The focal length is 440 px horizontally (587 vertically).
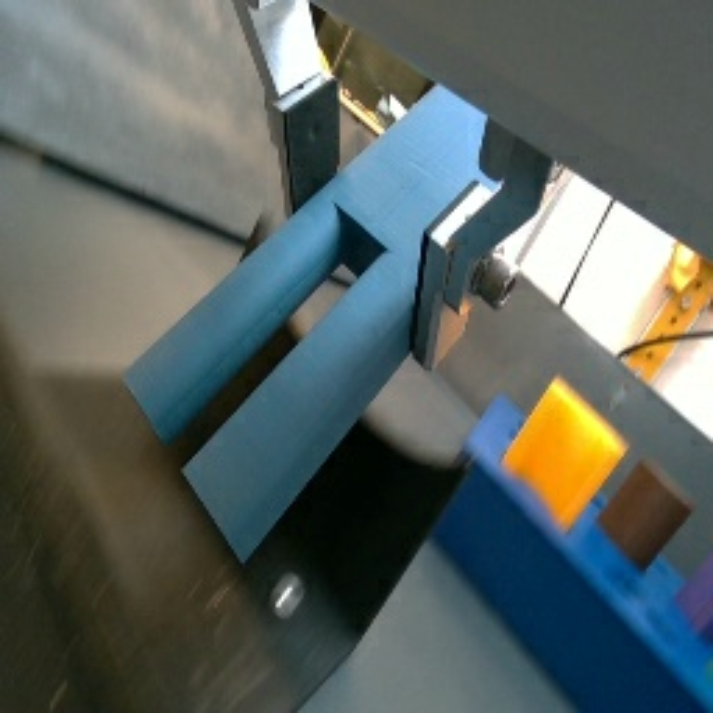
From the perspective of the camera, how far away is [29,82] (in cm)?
27.2

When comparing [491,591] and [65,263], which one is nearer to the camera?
[65,263]

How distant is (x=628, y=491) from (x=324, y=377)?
0.308 meters

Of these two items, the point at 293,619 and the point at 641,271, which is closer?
the point at 293,619

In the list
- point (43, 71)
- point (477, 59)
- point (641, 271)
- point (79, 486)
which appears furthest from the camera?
point (641, 271)

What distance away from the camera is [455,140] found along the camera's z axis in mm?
150

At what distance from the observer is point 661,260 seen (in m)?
0.560

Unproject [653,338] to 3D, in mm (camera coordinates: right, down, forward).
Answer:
(380, -17, 537)

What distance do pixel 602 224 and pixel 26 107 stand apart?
25.20 inches

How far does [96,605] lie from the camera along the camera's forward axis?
0.115 meters

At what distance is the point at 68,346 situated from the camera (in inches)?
7.20

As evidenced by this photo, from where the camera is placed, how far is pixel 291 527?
177 millimetres

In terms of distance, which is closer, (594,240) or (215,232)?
(215,232)

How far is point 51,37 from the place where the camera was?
28.7cm

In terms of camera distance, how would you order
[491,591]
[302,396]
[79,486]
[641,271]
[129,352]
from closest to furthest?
1. [302,396]
2. [79,486]
3. [129,352]
4. [491,591]
5. [641,271]

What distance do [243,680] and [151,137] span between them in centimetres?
32.5

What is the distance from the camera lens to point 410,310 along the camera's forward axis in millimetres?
121

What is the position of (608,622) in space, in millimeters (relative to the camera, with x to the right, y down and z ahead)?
(139, 107, 231)

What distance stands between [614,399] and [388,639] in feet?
1.431

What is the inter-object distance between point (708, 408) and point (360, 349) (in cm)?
59.0

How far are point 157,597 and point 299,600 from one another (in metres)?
0.047

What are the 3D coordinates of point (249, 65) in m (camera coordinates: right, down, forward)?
(-0.106, -0.234, 0.462)

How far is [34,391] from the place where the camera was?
0.149 metres
